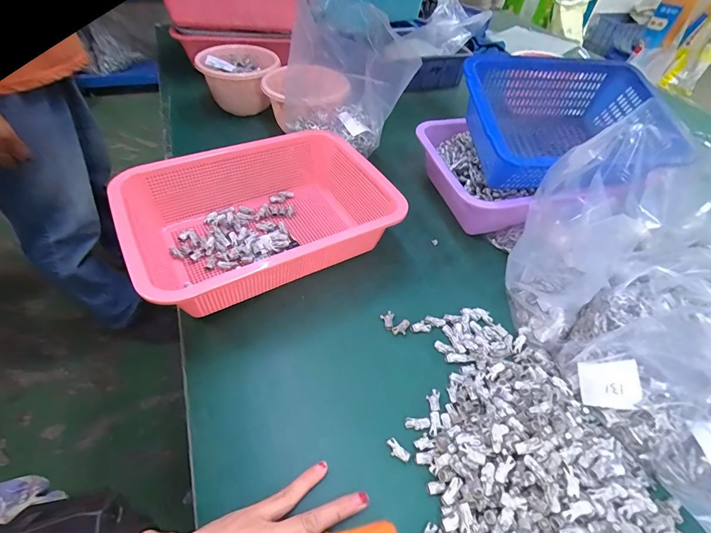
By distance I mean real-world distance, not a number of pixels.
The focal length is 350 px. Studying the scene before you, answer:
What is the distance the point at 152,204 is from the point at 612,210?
1.763 ft

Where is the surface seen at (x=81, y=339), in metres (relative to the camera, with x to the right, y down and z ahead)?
(-0.826, 0.219, 1.068)

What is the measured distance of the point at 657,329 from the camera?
0.36m

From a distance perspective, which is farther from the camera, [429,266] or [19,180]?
[19,180]

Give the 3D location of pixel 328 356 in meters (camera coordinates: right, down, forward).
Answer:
(-0.028, 0.095, 0.377)

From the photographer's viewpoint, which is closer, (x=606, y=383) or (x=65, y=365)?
(x=606, y=383)

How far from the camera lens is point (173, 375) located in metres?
1.04

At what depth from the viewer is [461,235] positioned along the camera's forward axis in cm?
51.2

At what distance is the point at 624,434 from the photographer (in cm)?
32.3

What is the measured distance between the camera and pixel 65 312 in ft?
3.73

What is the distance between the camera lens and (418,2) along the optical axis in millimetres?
869

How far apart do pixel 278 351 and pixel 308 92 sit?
39.5cm

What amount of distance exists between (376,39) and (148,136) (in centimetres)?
136.3

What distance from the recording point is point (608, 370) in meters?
0.33

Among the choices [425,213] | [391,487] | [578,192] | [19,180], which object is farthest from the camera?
[19,180]

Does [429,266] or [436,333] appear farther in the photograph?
[429,266]

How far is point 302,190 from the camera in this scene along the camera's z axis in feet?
1.76

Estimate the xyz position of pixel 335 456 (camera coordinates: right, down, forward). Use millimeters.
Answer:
(-18, 171, 318)

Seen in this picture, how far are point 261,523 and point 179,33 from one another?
722mm

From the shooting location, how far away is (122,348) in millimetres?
1063

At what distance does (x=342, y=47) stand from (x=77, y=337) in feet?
3.70

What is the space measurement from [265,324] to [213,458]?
0.442 feet

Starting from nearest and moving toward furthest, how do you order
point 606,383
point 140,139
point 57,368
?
point 606,383
point 57,368
point 140,139
